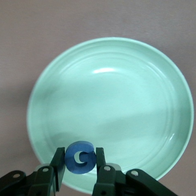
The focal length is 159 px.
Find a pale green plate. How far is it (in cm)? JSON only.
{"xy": [130, 102], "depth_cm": 20.6}
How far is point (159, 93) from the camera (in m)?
0.20
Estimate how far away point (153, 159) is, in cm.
21.4
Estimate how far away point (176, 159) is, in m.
0.20
